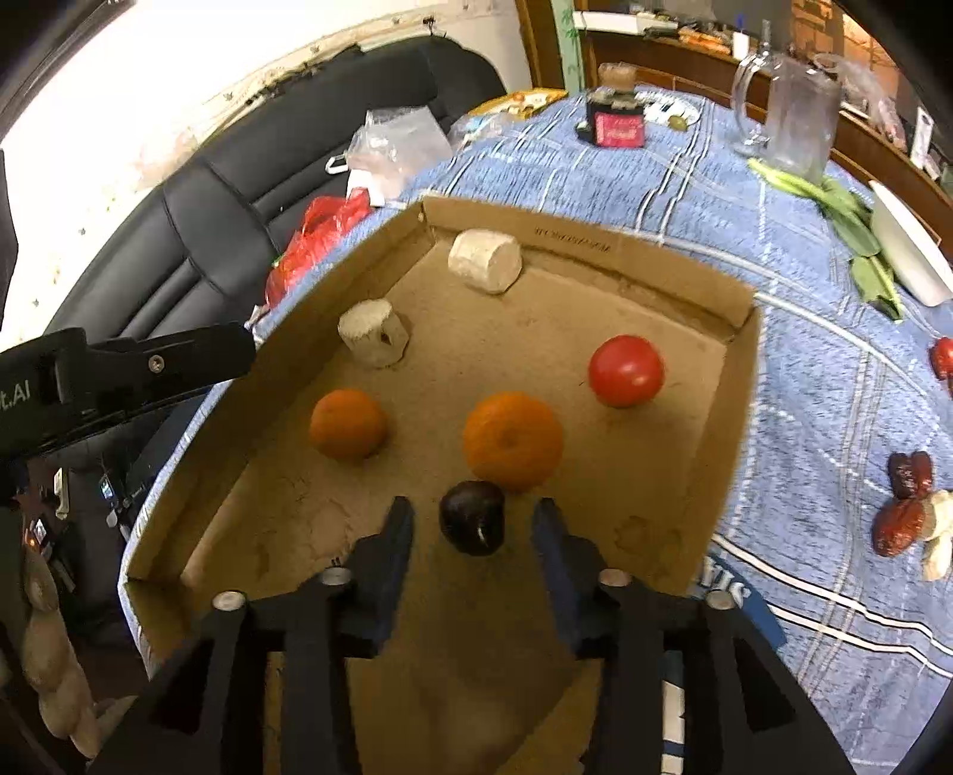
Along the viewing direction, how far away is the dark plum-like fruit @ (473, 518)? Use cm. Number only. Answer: 12.0
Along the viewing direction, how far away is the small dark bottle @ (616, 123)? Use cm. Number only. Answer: 23.2
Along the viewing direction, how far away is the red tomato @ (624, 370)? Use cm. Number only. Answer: 13.3
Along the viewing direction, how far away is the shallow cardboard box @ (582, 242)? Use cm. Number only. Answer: 16.6
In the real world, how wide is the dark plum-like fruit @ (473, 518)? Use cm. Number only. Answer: 2.3
